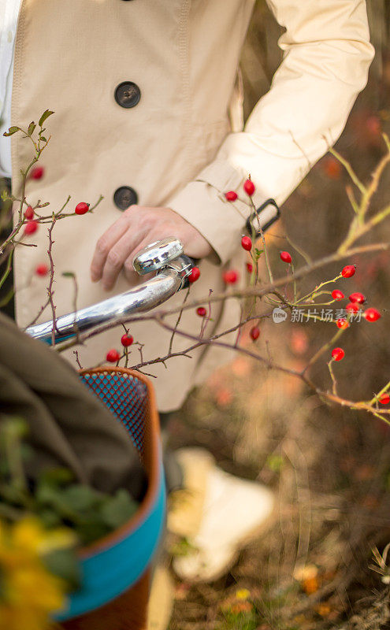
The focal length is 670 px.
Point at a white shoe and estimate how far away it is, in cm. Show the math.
Position in the image: (223, 524)
Opposite edges: (193, 579), (247, 480)
Size in the image = √((247 − 193)² + (579 − 480)²) = 113 px
Actual size ≈ 17.0 cm
Distance = focal length × actual size / size in the image = 670 × 17.0 / 113 = 100.8 cm
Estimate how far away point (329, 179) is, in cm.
121.1
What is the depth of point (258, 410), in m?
1.251
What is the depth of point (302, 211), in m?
1.259
